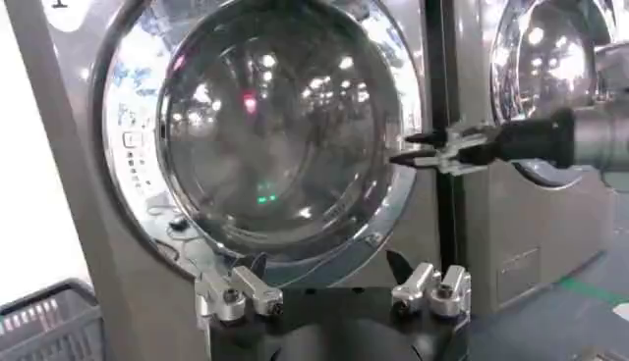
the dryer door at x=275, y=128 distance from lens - 57 cm
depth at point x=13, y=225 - 85 cm
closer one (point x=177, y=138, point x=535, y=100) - point x=177, y=138
